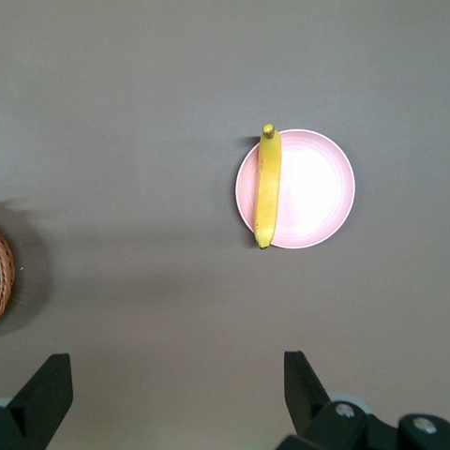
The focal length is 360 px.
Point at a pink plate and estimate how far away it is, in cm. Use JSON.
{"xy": [317, 189], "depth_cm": 61.2}
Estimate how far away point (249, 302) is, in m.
0.650
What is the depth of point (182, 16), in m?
0.592
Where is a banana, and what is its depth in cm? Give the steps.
Position in the image: (269, 150)
Edges: (264, 248), (271, 124)
Span in pixels = √((271 − 264)² + (248 − 124)²) = 124 px
Real span ≈ 18.9 cm
Depth = focal length × real span / span in pixels = 360 × 18.9 / 124 = 54.9 cm
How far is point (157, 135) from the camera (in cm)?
61.8
